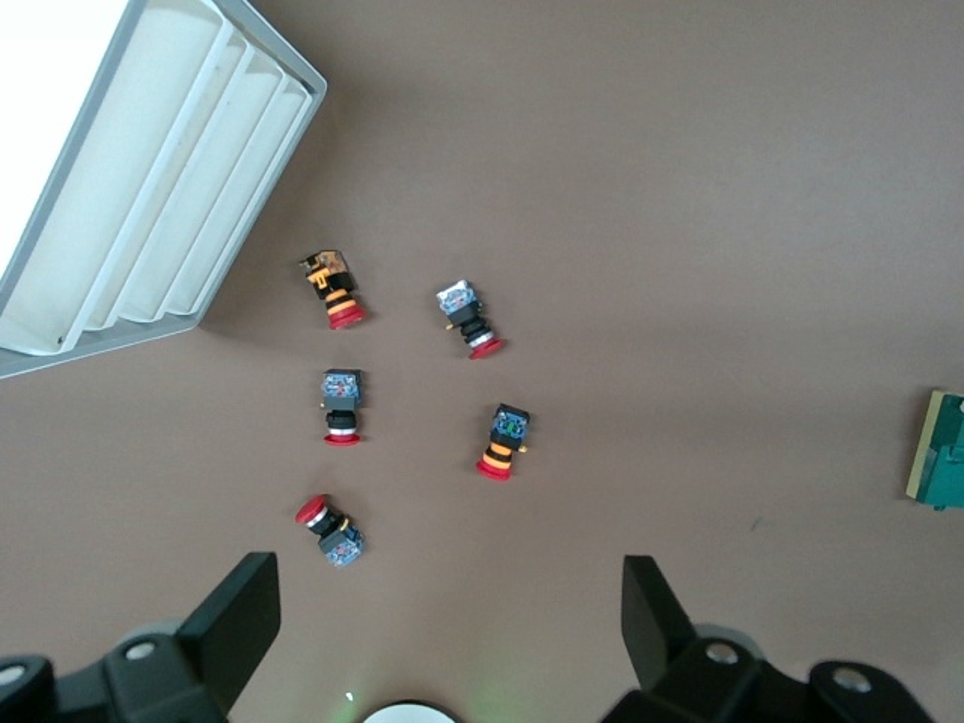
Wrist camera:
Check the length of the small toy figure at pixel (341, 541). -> 8.0 cm.
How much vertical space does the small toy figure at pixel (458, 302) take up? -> It stands 3.0 cm high.
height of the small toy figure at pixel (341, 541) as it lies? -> I'd say 2.9 cm.
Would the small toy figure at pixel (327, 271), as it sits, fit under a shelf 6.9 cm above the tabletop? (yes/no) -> yes
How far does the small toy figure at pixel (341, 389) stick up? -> I'd say 3.0 cm.
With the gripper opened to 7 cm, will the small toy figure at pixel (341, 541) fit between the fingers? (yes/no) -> yes
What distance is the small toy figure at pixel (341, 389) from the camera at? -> It's about 60.1 cm away.
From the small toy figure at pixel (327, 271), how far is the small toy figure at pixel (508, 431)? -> Estimated: 24.1 cm.
